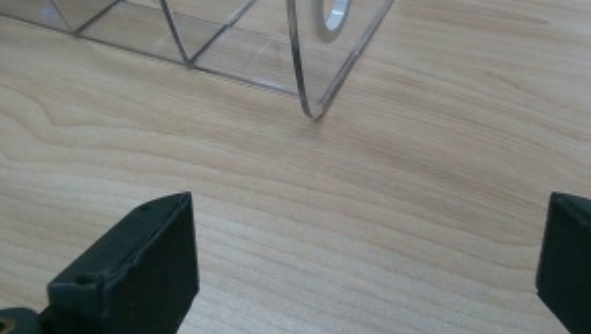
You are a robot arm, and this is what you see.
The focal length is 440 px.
Query: In this picture, how far from the camera is the point at 506,200 (cm)?
Result: About 17.4 cm from the camera.
Query: Distance from camera to the point at 272,45: does it exceed 17 cm? (yes/no)
Result: Yes
Query: I'd like to know the distance between the point at 506,200 and the point at 447,194. Report lengths in cm.
Result: It comes to 2.4 cm.
Query: the depth at the point at 9,245 (cm)?
Result: That's 18.1 cm.
Query: depth from camera for the point at 337,294
Report lengths in cm.
Result: Approximately 15.6 cm.
